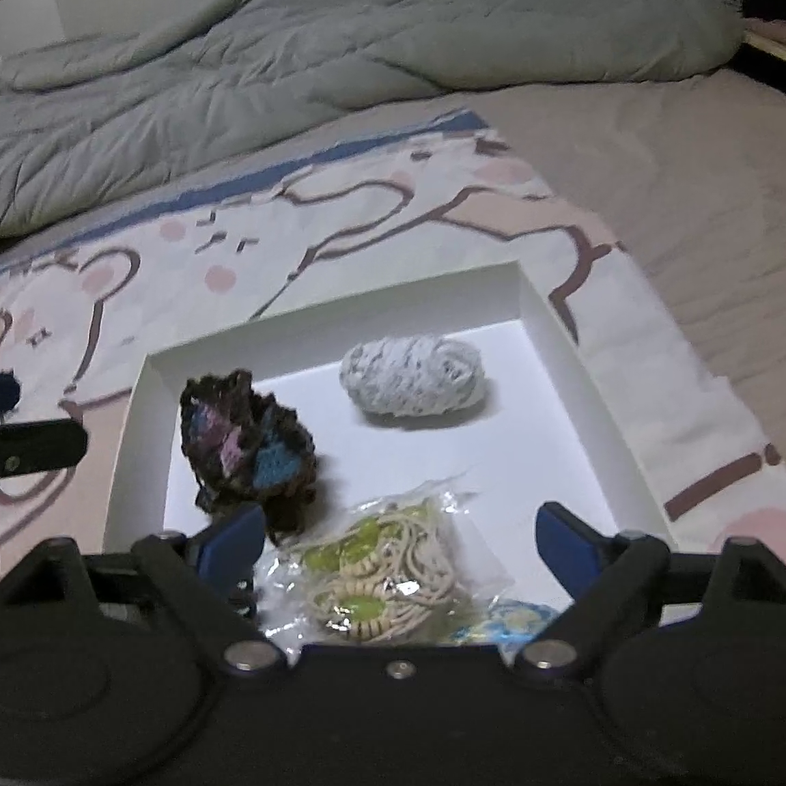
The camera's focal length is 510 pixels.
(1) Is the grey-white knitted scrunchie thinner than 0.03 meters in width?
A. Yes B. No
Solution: B
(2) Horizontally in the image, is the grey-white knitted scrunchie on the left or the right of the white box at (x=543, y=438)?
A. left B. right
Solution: A
